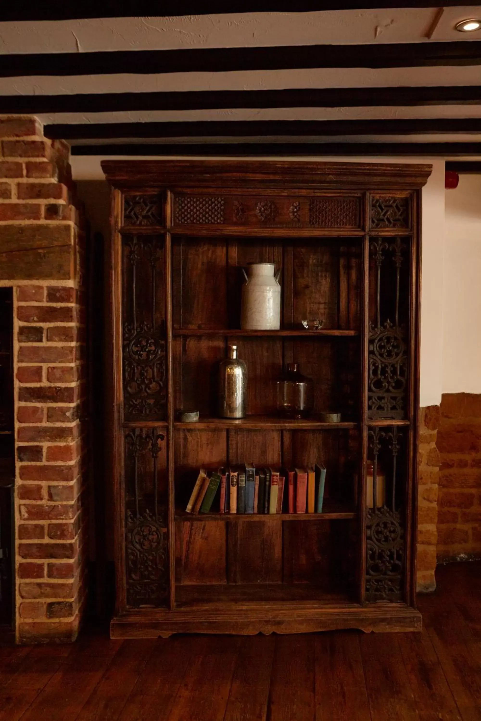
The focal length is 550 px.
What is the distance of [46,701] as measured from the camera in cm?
218

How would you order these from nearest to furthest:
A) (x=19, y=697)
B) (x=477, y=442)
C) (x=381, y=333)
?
1. (x=19, y=697)
2. (x=381, y=333)
3. (x=477, y=442)

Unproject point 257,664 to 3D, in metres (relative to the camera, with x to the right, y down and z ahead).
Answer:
(0.08, 1.34, 2.42)

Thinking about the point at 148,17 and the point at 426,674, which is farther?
the point at 426,674

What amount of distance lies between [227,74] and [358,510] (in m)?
2.03

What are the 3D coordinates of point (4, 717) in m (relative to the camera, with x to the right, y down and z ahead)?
(-0.90, 1.36, 2.09)

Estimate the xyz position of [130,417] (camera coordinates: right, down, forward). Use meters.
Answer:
(-0.53, 0.27, 2.64)

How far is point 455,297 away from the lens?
131 inches

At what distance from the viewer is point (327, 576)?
2.99 metres

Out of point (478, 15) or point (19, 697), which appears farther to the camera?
point (19, 697)

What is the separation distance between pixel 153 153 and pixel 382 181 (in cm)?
117

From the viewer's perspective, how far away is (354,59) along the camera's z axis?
194 cm

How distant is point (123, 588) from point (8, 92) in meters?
2.29

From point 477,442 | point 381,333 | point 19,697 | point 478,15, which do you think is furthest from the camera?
point 477,442

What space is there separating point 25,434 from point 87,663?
106 cm

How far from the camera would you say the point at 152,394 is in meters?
2.63

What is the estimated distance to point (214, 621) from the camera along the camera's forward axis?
2650 millimetres

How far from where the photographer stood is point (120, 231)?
2566mm

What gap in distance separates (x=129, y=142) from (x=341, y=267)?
1271 mm

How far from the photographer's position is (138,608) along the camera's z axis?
105 inches

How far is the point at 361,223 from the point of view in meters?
2.61

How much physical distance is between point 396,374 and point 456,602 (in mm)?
1332

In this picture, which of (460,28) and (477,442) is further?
(477,442)
